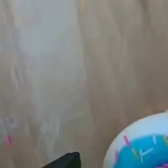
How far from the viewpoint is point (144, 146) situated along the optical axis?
0.267ft

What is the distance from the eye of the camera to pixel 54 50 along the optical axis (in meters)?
0.102

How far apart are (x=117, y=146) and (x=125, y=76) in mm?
26

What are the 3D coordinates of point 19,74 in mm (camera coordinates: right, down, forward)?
(-23, -3, 107)

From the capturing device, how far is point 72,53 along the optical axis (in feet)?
0.331

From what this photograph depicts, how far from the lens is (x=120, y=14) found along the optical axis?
0.311 ft

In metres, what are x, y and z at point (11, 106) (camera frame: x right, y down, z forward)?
(-0.027, 0.009, 0.110)

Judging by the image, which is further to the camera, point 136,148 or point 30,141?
point 30,141

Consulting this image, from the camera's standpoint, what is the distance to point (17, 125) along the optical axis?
0.111 meters

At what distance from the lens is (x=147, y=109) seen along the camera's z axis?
0.098 m

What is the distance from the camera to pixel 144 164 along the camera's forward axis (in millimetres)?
81

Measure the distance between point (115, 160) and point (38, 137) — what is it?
3.6cm

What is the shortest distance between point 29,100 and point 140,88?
4.3 cm

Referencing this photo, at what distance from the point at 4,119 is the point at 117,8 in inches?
2.38

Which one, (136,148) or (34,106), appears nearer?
(136,148)

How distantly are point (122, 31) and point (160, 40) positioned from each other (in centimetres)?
1.4

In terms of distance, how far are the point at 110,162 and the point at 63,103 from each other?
0.096ft

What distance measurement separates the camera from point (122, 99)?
3.91 inches

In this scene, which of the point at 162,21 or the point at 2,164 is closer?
the point at 162,21

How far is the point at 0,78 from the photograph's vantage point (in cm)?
10.9

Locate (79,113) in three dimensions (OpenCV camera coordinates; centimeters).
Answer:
(-0.1, 1.1, 10.4)
